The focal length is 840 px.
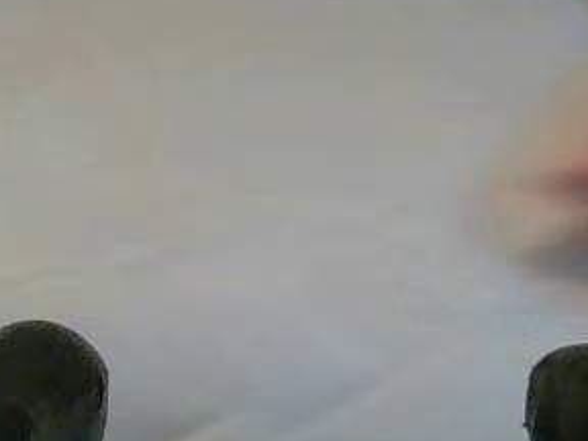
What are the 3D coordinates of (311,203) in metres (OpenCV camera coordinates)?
(0.010, -0.009, 0.500)

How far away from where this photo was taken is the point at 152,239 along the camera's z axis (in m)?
0.447

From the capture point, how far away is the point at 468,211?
511 millimetres

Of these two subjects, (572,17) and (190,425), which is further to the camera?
(572,17)

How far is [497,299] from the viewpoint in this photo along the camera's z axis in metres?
0.438

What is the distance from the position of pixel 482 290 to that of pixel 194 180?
18.1 centimetres

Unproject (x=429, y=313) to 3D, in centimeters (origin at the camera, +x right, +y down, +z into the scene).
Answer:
(6.8, 4.7, 42.2)

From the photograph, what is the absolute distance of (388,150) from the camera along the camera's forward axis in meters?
0.573

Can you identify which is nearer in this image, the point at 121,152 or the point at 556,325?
the point at 556,325

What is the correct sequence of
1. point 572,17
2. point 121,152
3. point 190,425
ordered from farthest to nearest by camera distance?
point 572,17 → point 121,152 → point 190,425

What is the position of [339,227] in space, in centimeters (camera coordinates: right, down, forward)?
(2.6, 0.5, 47.9)

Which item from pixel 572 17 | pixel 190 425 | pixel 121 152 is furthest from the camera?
pixel 572 17

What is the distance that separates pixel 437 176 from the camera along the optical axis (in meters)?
0.547

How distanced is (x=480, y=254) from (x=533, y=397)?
1.226ft

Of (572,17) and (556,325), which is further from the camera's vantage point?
(572,17)

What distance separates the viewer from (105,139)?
0.538 metres

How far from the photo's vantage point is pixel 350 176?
53.4 centimetres

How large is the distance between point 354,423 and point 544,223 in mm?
201

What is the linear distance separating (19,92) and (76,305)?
0.243 metres

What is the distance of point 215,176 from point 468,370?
20.1cm

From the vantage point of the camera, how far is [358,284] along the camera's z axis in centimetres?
43.4

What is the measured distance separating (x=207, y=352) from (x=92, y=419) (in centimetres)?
29.4

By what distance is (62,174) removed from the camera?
1.624 ft
